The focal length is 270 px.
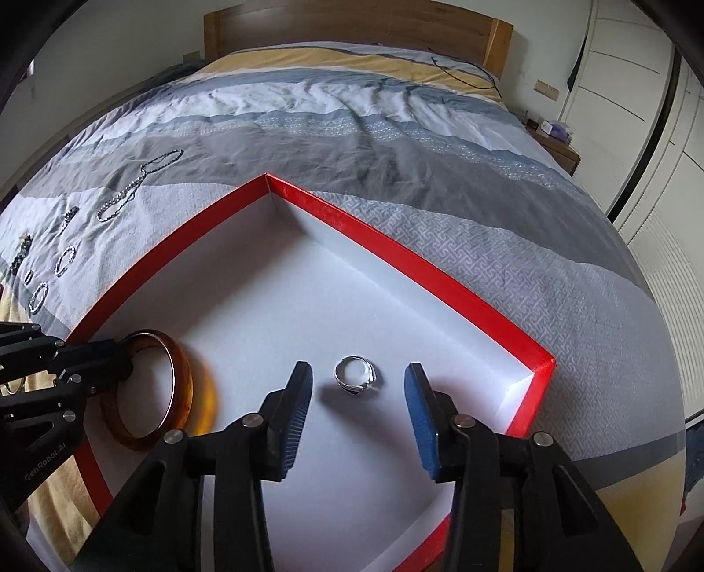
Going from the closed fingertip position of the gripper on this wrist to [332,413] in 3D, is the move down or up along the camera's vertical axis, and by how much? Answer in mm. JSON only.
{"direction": "down", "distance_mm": 19}

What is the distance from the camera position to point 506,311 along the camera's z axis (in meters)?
0.156

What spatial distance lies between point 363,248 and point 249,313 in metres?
0.076

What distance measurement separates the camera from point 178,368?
12.0cm

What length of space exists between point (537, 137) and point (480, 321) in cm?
146.6

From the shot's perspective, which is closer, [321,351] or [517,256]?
[321,351]

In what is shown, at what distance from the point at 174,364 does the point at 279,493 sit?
8.7cm

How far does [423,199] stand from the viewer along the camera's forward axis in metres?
0.218

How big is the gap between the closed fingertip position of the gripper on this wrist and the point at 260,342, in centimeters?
5.7

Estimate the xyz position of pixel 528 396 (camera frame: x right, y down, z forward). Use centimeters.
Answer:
(8.3, 4.7, 10.7)

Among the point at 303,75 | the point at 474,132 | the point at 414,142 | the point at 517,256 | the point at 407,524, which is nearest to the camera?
the point at 407,524

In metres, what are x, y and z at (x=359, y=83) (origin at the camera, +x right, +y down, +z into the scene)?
(0.004, -0.605, 0.583)

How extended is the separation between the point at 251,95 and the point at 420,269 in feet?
2.078

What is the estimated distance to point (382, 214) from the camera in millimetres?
201

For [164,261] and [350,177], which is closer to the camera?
[164,261]

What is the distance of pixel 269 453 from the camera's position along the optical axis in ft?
0.215

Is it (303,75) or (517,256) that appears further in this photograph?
(303,75)

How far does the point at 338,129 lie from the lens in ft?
1.021

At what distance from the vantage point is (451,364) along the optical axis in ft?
0.451

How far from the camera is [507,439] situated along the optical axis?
70 mm

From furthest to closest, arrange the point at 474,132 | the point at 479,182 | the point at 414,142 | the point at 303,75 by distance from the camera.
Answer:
1. the point at 303,75
2. the point at 474,132
3. the point at 414,142
4. the point at 479,182

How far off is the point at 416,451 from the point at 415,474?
12mm

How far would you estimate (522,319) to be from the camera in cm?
15.4

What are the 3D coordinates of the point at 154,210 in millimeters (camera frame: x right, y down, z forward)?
(-200, -88, 201)

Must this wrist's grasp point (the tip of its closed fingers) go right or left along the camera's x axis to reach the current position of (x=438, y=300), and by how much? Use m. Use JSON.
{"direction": "right", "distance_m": 0.040}

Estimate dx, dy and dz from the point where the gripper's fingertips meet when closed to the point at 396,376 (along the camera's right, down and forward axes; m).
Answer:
(0.019, 0.003, 0.005)

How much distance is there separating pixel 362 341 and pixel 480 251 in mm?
114
